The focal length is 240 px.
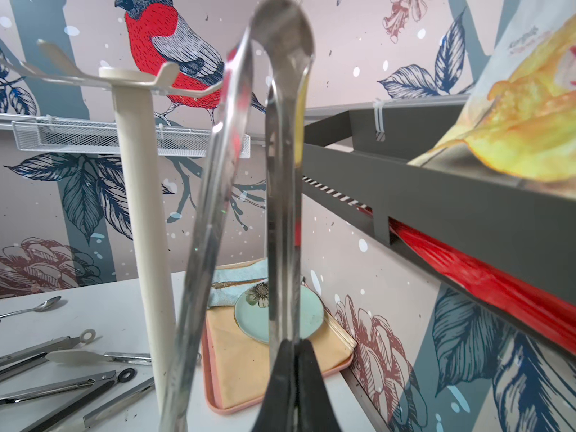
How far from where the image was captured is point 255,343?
47.4cm

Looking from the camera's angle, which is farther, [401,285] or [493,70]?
[401,285]

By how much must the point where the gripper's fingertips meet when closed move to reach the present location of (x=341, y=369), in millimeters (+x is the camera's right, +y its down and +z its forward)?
(94, 206, 338)

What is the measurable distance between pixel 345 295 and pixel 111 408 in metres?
0.415

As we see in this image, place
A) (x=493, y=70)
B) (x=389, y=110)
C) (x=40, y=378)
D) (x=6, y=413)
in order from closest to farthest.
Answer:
(x=493, y=70) < (x=389, y=110) < (x=6, y=413) < (x=40, y=378)

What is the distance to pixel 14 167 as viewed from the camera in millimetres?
563

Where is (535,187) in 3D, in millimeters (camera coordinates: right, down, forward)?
(93, -10, 89)

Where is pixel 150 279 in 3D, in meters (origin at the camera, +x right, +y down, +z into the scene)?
(-0.082, 0.036, 0.148)

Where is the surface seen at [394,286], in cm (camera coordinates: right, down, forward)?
(17.3, 10.6, 39.0)

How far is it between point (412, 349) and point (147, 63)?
785 millimetres

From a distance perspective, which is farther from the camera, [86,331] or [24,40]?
[24,40]

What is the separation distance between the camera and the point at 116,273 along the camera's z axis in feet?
2.306

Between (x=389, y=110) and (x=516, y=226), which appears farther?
(x=389, y=110)

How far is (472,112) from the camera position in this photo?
176 mm

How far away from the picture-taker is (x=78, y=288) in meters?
0.610

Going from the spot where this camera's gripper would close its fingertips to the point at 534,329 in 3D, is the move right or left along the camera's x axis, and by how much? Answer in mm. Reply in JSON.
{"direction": "right", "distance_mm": 96}

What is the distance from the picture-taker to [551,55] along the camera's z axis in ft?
0.409

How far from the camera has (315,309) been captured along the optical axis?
55.2cm

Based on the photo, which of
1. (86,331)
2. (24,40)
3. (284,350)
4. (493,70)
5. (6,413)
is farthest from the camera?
(24,40)

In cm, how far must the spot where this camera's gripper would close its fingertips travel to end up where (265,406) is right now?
3.3

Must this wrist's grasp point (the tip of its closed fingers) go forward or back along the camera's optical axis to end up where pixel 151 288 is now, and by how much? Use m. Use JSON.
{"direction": "forward", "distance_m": 0.054}

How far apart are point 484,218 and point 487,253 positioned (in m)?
0.015

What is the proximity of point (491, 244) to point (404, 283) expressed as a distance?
0.997ft

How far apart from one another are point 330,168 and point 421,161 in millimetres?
71

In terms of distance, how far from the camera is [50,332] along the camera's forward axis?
0.488 m

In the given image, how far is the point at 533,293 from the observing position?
0.307ft

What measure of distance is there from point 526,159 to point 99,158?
30.58 inches
